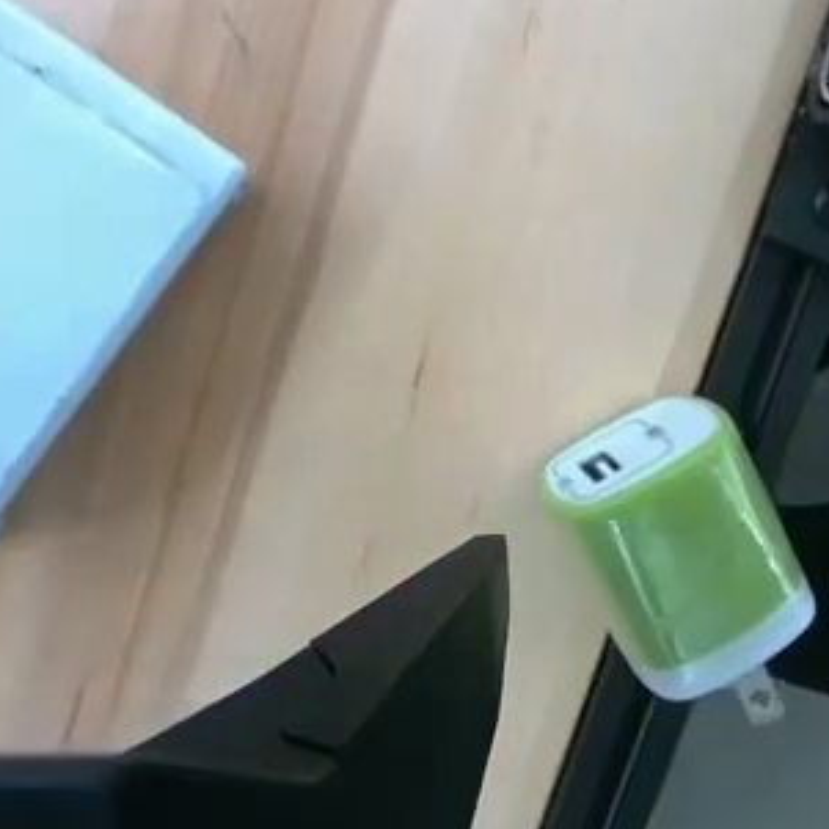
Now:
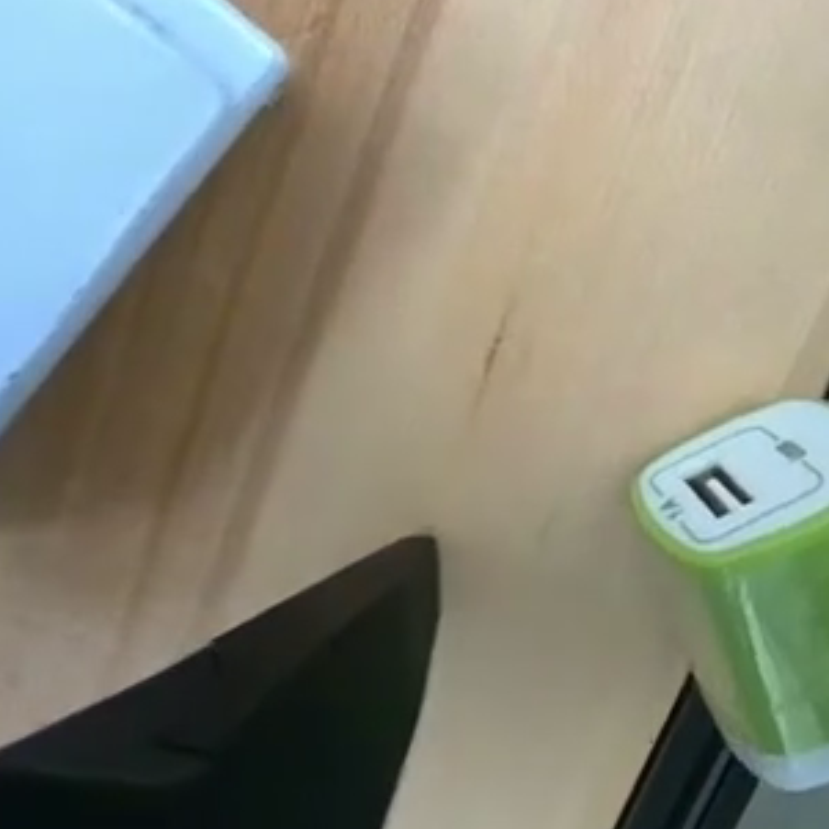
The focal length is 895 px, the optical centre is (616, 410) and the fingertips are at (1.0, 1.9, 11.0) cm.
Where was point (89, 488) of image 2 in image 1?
[111, 493]
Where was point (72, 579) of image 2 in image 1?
[101, 568]
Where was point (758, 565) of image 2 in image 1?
[624, 513]
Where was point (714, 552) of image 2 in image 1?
[589, 504]
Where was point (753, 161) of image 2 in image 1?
[611, 216]
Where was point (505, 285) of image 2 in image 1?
[423, 325]
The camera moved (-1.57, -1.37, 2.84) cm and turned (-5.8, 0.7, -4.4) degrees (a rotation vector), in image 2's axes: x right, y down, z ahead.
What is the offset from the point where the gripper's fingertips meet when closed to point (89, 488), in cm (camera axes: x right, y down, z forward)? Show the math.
Same point in image 1: (111, 493)
Lens distortion: small
With the camera's turn undone = (111, 493) rotated by (5.8, -0.7, 4.4) degrees = (96, 363)
Parallax in y = 363 - 488 = -125 px
Pixels from centre = 363 - 410 = -47 px
Depth = (focal length * move down - pixels from centre * move ahead) / parallax = (895 * (-1.37) - (-47) * 2.84) / (-125) = (-1226.15 - (-133.48)) / (-125) = -1092.67 / (-125) = 8.7 cm
Right of the camera = (x - centre x) * depth / focal length = (89 - 616) * 8.7 / 895 = -5.1 cm
Down from the camera = (y - centre y) * depth / focal length = (488 - 410) * 8.7 / 895 = 0.8 cm
Offset = (right, down, depth) - fingertips = (-5.1, 0.8, 8.7) - (1.0, 1.9, 11.0) = (-6.1, -1.1, -2.3) cm
Between the fingers? no
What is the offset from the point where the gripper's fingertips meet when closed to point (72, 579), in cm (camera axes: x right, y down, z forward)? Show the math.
Same point in image 1: (101, 568)
Lens distortion: small
With the camera's turn undone = (101, 568) rotated by (5.8, -0.7, 4.4) degrees = (85, 437)
Parallax in y = 437 - 579 = -142 px
Pixels from centre = 437 - 410 = 27 px
Depth = (focal length * move down - pixels from centre * move ahead) / parallax = (895 * (-1.37) - 27 * 2.84) / (-142) = (-1226.15 - 76.68) / (-142) = -1302.83 / (-142) = 9.2 cm
Right of the camera = (x - centre x) * depth / focal length = (72 - 616) * 9.2 / 895 = -5.6 cm
Down from the camera = (y - centre y) * depth / focal length = (579 - 410) * 9.2 / 895 = 1.7 cm
Offset = (right, down, depth) - fingertips = (-5.6, 1.7, 9.2) - (1.0, 1.9, 11.0) = (-6.6, -0.2, -1.8) cm
Between the fingers? no
